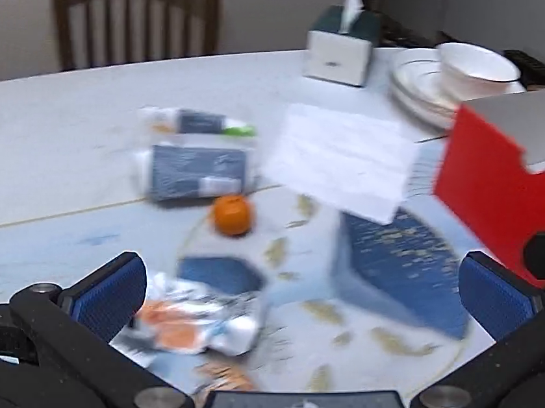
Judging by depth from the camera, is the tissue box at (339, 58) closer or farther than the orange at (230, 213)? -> farther
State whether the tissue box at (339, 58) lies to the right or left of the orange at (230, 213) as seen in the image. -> right
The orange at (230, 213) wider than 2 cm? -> yes
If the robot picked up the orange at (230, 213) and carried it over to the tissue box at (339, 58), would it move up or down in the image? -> up
